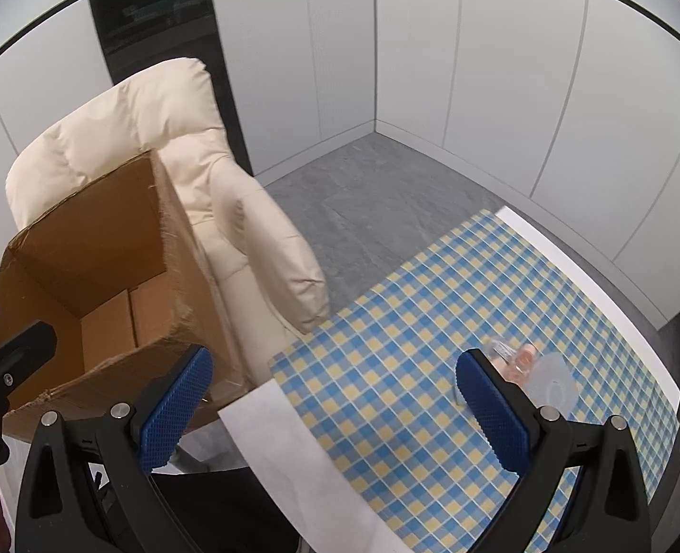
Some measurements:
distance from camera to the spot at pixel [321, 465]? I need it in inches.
10.0 inches

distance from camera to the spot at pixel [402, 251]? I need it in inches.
39.2 inches

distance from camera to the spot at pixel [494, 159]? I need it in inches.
41.3 inches

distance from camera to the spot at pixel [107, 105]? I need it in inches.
14.1 inches

